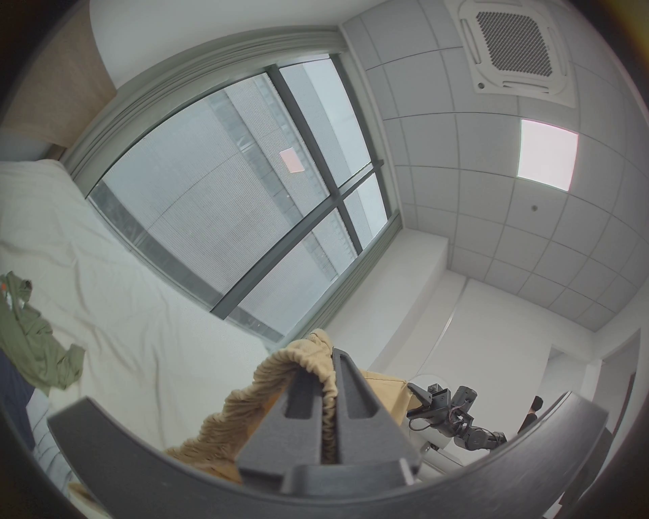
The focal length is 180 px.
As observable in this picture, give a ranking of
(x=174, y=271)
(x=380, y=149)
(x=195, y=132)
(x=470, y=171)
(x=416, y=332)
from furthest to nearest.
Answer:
1. (x=416, y=332)
2. (x=380, y=149)
3. (x=470, y=171)
4. (x=174, y=271)
5. (x=195, y=132)

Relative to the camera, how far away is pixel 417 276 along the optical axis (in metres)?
2.144

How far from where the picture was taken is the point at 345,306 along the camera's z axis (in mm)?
2269

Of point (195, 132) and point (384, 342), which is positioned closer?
point (195, 132)

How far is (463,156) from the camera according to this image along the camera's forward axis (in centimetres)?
134.3

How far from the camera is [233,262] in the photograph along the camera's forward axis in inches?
56.84

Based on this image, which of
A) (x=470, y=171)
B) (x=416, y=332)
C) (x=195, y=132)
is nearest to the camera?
(x=195, y=132)

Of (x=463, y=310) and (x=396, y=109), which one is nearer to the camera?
(x=396, y=109)

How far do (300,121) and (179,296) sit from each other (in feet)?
5.586

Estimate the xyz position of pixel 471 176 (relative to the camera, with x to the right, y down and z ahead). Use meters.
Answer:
(1.584, -0.895, 1.424)

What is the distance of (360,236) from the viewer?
95.08 inches

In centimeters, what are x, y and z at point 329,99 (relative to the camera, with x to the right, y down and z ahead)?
(5.3, -174.1, 147.7)

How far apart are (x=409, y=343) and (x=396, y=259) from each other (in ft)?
4.119

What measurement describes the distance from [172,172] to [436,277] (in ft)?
10.707

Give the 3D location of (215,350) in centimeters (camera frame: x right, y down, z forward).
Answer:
(-58.0, 48.0, 77.5)

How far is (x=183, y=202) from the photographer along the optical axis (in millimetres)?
1026

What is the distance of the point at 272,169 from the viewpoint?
1405 mm

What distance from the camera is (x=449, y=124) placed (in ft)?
3.943

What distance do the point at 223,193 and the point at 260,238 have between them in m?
0.513

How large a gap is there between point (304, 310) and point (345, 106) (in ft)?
8.180

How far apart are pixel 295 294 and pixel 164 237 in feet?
4.508

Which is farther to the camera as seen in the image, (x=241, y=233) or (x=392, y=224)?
(x=392, y=224)

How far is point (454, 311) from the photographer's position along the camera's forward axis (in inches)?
87.70
